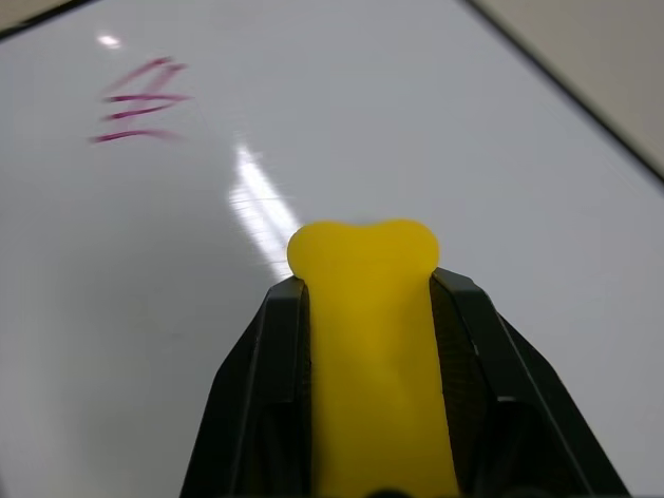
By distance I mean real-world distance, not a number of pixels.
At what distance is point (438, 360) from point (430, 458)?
0.061 feet

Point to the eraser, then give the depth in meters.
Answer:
(366, 344), 0.086 meters

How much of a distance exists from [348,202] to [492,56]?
0.222 feet

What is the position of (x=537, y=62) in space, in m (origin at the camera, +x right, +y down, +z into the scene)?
(0.065, -0.059, 0.131)

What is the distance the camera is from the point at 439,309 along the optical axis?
3.43 inches

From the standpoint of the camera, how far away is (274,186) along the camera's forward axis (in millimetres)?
118

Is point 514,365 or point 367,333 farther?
point 367,333

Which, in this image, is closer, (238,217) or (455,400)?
(455,400)

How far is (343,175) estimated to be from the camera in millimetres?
118

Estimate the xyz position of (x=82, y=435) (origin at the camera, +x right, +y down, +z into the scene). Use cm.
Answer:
(-5.8, 4.3, 9.5)

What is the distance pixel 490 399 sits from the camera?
0.202 feet

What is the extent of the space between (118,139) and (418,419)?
4.38 inches

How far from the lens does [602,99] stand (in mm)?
128

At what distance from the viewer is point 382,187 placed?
0.385 ft

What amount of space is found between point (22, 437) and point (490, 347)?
10.6 centimetres

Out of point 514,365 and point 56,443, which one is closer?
point 514,365

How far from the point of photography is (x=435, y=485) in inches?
2.89

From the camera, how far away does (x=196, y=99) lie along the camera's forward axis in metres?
0.127
